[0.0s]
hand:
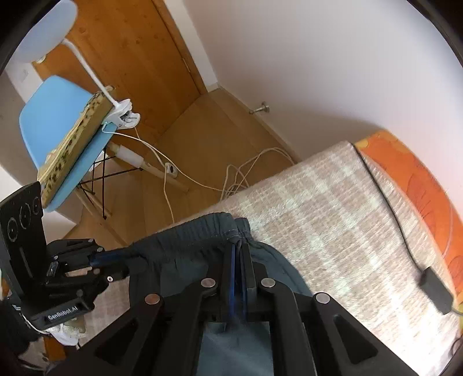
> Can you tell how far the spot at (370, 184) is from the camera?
~0.167 m
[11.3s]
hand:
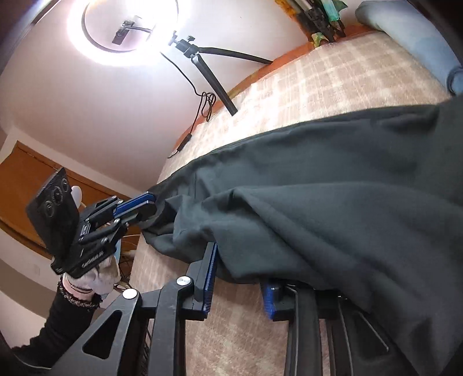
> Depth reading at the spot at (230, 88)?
~0.420 m
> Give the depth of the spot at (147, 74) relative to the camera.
~0.421 m
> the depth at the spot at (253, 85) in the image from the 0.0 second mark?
~0.516 m
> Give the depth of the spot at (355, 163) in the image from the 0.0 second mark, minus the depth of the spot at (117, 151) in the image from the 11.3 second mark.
-0.703 m
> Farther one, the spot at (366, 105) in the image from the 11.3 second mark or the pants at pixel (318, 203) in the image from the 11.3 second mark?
The spot at (366, 105) in the image from the 11.3 second mark
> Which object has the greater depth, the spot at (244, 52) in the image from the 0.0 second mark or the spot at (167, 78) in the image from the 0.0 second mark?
The spot at (167, 78) in the image from the 0.0 second mark
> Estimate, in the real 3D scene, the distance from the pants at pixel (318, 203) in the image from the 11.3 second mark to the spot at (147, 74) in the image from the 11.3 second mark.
~0.600 m
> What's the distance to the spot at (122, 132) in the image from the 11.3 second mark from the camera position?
~0.713 m
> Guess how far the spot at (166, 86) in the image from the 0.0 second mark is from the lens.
~0.832 m
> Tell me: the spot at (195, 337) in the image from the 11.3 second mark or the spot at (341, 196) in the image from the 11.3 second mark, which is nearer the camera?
The spot at (341, 196) in the image from the 11.3 second mark
